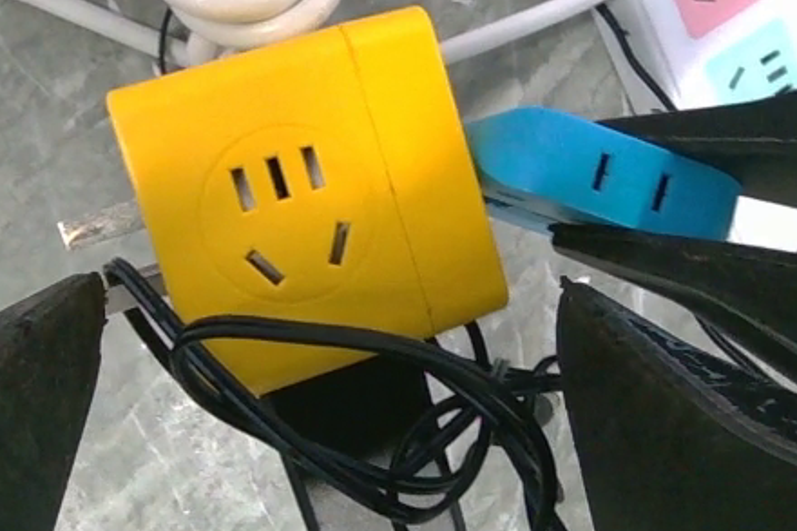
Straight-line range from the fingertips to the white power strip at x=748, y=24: 177 mm.
